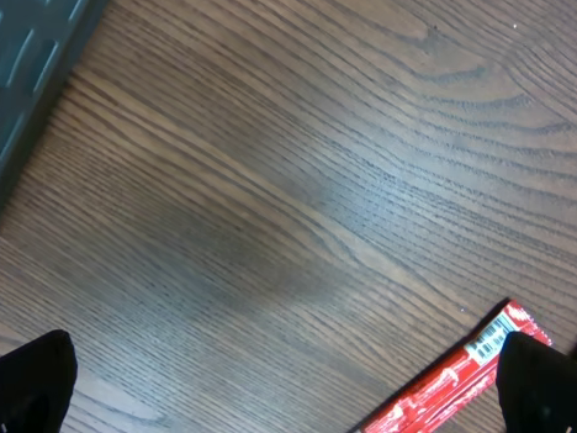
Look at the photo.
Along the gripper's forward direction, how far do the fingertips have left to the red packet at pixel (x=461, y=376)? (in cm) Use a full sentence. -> The red packet at pixel (x=461, y=376) lies ahead of the gripper tips, along the gripper axis, by 10.3 centimeters.
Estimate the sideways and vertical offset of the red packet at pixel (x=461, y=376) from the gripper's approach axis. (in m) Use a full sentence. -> Aligning the claw with the red packet at pixel (x=461, y=376) in the gripper's own frame takes 0.111 meters right and 0.124 meters down.
